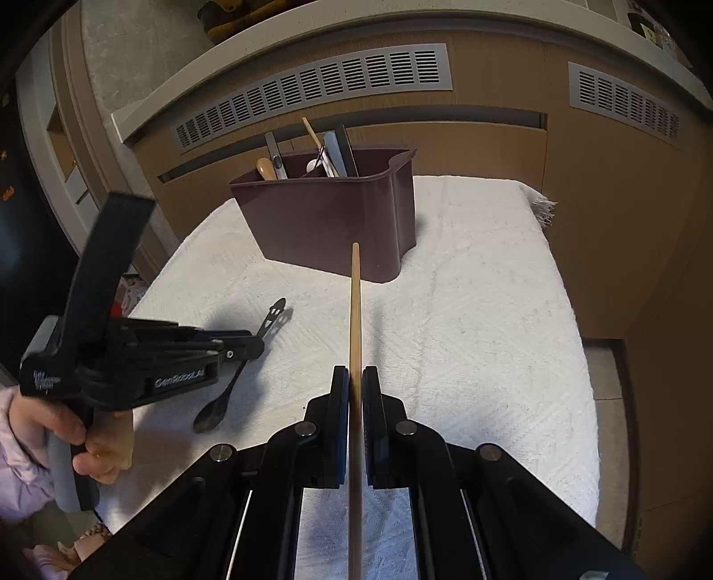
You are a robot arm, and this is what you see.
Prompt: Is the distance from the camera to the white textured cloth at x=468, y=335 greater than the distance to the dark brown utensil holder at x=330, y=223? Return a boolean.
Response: False

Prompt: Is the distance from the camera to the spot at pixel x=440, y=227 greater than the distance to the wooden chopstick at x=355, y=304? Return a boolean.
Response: True

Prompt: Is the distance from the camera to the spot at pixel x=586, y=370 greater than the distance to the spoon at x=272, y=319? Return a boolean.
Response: False

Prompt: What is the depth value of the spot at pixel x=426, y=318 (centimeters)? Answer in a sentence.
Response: The spot at pixel x=426, y=318 appears at a camera distance of 21.5 centimeters.

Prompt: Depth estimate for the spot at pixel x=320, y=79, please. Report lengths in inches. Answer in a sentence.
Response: The spot at pixel x=320, y=79 is at a depth of 13.0 inches.

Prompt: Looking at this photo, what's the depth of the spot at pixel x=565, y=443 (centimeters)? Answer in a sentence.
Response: Looking through the camera, the spot at pixel x=565, y=443 is about 11.9 centimeters away.

